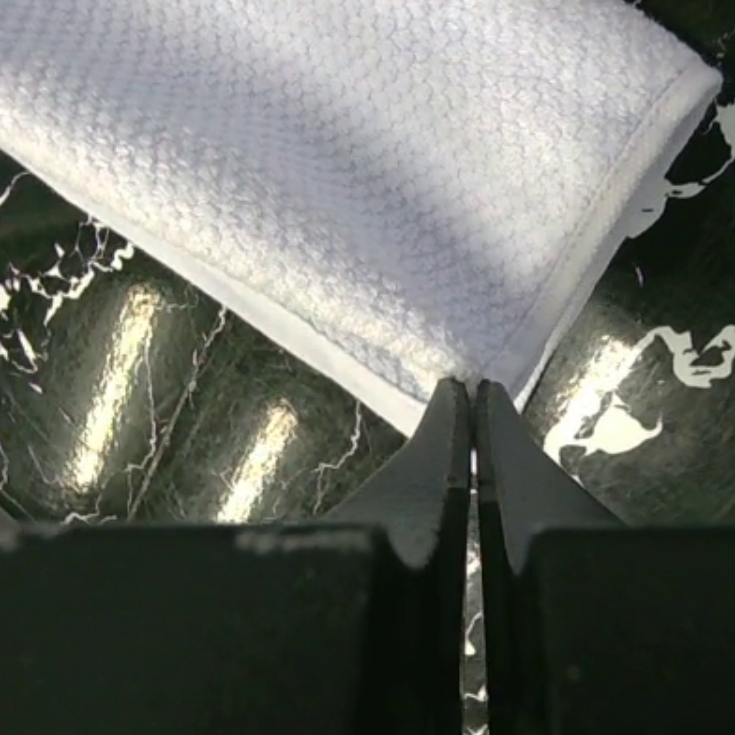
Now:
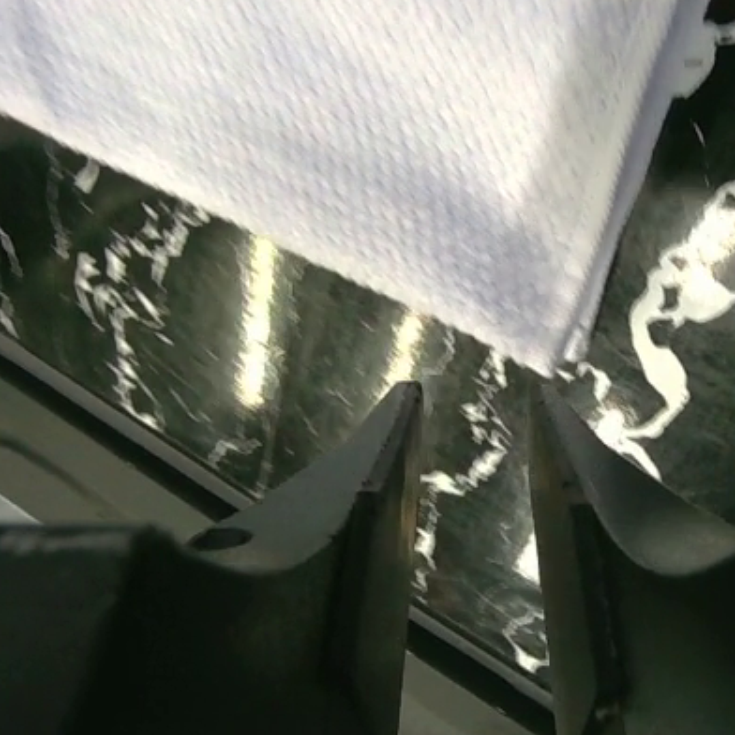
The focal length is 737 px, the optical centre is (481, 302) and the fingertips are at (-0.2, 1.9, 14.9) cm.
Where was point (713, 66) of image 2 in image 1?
[661, 214]
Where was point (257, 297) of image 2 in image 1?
[155, 360]
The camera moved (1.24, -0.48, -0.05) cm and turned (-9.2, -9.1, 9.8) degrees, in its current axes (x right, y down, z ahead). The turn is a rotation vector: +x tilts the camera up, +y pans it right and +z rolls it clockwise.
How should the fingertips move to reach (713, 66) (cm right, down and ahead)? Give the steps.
Same point in image 1: (661, 214)
Lens distortion: small
Corrected for the turn = (661, 214) rotated by (9.2, 9.1, -9.8) degrees = (770, 39)
Shift in x = 770 - 713 = 57 px
Pixels from centre = 770 - 481 = 289 px
Depth = (focal length · move right - pixels from centre · move ahead) / shift = (737 · 1.24 - 289 · (-0.05)) / 57 = (913.88 - (-14.45)) / 57 = 928.33 / 57 = 16.3 cm
Right of the camera = (x - centre x) · depth / focal length = (713 - 481) · 16.3 / 737 = 5.1 cm
Down from the camera = (y - centre y) · depth / focal length = (66 - 302) · 16.3 / 737 = -5.2 cm
Offset = (right, down, depth) - fingertips = (5.1, -5.2, 16.3) - (-0.2, 1.9, 14.9) = (5.3, -7.1, 1.4) cm
Between the fingers? no
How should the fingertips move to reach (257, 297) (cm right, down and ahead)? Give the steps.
Same point in image 1: (155, 360)
Lens distortion: small
Corrected for the turn = (155, 360) rotated by (9.2, 9.1, -9.8) degrees = (291, 284)
Shift in x = 291 - 257 = 34 px
Pixels from centre = 291 - 481 = -190 px
Depth = (focal length · move right - pixels from centre · move ahead) / shift = (737 · 1.24 - (-190) · (-0.05)) / 34 = (913.88 - 9.5) / 34 = 904.38 / 34 = 26.6 cm
Right of the camera = (x - centre x) · depth / focal length = (257 - 481) · 26.6 / 737 = -8.1 cm
Down from the camera = (y - centre y) · depth / focal length = (297 - 302) · 26.6 / 737 = -0.2 cm
Offset = (right, down, depth) - fingertips = (-8.1, -0.2, 26.6) - (-0.2, 1.9, 14.9) = (-7.9, -2.1, 11.7) cm
Between the fingers? no
